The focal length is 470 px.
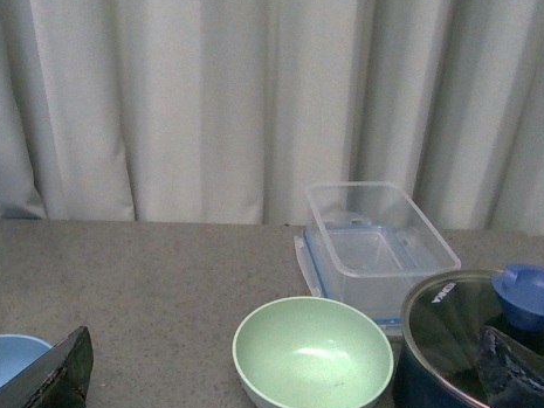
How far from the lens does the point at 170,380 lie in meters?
0.421

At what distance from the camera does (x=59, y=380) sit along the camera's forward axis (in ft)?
0.258

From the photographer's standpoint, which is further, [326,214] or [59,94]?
[326,214]

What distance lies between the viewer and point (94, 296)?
527 mm

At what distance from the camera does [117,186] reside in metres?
0.652

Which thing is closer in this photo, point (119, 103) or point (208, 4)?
point (208, 4)

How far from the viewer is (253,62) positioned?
58.9cm

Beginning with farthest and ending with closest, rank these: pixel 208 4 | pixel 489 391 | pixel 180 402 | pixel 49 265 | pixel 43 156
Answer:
pixel 43 156
pixel 49 265
pixel 208 4
pixel 180 402
pixel 489 391

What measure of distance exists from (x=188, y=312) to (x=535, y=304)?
33.1 cm

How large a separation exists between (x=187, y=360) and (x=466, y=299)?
26.6cm

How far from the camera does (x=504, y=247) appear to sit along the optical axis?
666 mm

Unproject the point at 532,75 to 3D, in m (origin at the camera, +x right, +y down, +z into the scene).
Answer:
(0.331, -0.163, 0.627)

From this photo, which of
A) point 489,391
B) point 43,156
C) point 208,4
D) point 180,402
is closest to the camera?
point 489,391

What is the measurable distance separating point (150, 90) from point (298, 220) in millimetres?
281

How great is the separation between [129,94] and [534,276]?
49.8 centimetres

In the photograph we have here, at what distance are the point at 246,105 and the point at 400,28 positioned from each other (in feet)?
0.692

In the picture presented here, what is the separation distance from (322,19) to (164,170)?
11.04 inches

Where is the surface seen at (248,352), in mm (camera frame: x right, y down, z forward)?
(-21, 130, 401)

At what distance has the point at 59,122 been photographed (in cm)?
59.1

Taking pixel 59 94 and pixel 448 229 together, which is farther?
pixel 448 229

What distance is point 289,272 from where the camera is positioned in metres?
0.583

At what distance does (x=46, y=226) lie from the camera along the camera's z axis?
0.665 metres

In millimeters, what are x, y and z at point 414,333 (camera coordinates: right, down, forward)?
(116, 106, 382)
